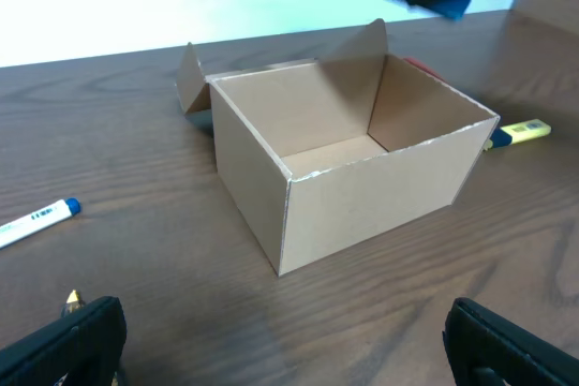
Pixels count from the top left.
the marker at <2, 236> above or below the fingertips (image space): above
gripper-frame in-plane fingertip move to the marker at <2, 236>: 21.5 cm left; 7.4 cm down
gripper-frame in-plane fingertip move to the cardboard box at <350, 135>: 7.9 cm right; 4.6 cm down
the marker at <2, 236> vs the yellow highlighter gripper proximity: the marker
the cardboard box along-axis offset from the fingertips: 32.4 cm
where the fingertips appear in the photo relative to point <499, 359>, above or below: above
